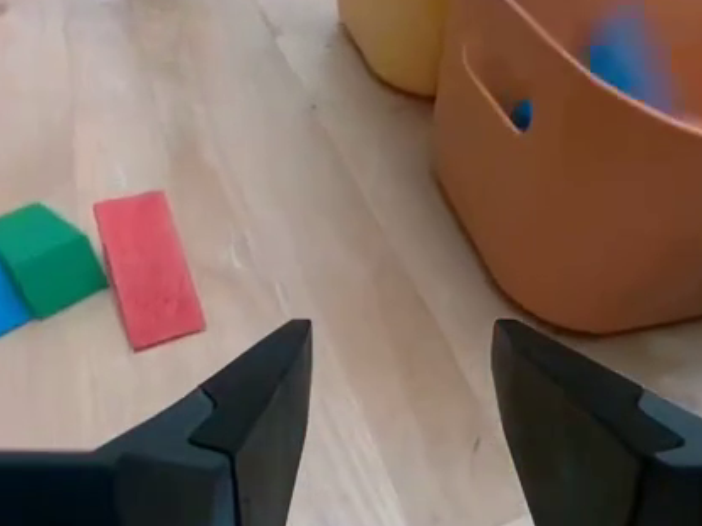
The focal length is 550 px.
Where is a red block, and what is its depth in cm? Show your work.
Pixel: (141, 244)
Endpoints: (124, 197), (170, 339)
Apparent size = √((170 − 124)² + (339 − 197)²) = 149 px
Real size ≈ 6.3 cm
Depth = focal length × real size / apparent size = 550 × 6.3 / 149 = 23.3 cm
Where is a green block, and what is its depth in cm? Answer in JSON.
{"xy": [39, 247], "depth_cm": 21.2}
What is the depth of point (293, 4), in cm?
44.6
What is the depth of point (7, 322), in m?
0.210
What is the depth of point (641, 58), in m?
0.339
